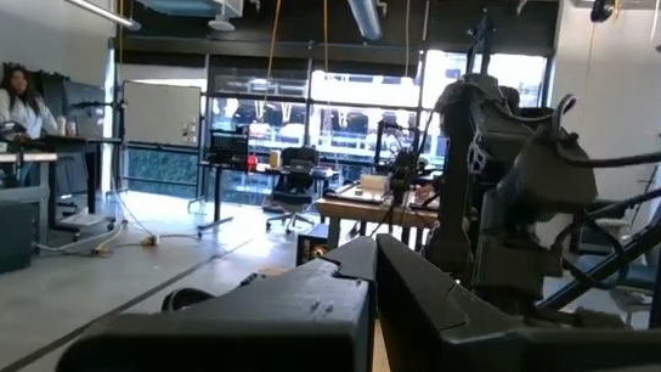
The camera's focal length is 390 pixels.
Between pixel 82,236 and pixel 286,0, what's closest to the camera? pixel 82,236
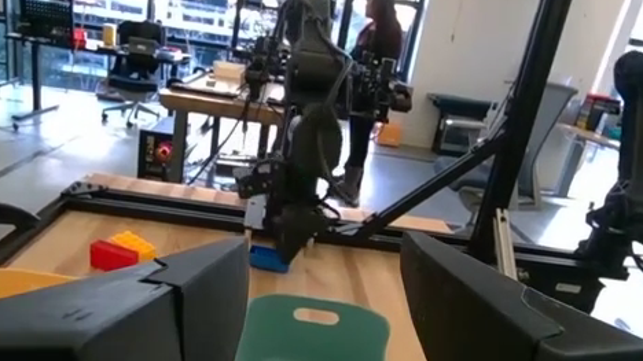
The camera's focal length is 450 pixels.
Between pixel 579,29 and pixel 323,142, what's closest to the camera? pixel 323,142
